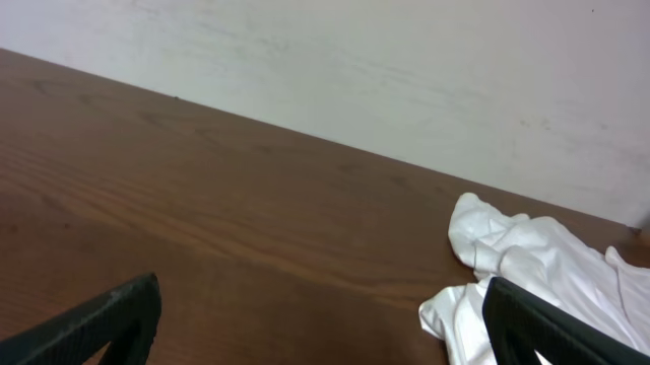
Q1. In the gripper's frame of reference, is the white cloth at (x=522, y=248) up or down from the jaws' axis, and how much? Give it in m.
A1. down: 0.167 metres

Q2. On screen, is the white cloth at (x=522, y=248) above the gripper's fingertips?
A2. yes

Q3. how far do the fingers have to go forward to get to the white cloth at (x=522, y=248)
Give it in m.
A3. about 0.255 metres

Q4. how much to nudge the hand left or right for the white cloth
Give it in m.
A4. right: 0.240 metres

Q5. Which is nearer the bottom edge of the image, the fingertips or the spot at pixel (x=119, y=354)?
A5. the spot at pixel (x=119, y=354)

